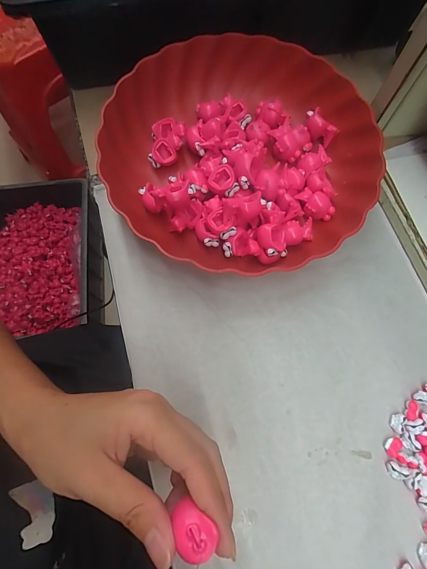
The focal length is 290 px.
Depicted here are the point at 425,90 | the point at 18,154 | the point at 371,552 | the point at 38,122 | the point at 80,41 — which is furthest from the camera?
the point at 18,154

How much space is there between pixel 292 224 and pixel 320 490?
8.29 inches

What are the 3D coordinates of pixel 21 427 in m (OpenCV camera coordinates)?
(-0.102, 0.076, 0.155)

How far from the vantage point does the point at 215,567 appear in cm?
19.7

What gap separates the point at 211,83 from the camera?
0.31 m

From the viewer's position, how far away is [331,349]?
24.6 cm

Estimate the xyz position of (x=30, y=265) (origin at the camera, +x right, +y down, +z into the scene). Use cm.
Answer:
(-57.8, -5.9, 92.4)

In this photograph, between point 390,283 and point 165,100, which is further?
point 165,100

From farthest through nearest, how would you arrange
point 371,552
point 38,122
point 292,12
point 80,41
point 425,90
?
point 38,122 → point 292,12 → point 80,41 → point 425,90 → point 371,552

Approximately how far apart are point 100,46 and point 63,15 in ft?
0.13

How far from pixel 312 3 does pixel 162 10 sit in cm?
15.7

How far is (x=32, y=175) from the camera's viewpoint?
1234mm

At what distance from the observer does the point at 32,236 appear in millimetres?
982

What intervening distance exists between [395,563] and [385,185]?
0.30 m

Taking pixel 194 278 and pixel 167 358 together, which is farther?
pixel 194 278

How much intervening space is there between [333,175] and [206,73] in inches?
6.72

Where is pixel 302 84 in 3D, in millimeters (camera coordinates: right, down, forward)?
(93, -209, 306)

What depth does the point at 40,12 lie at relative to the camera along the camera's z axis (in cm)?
24.9

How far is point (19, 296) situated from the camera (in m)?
0.90

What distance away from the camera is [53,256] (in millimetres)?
959

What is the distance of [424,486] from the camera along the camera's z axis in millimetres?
211

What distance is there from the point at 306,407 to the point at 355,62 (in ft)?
1.34
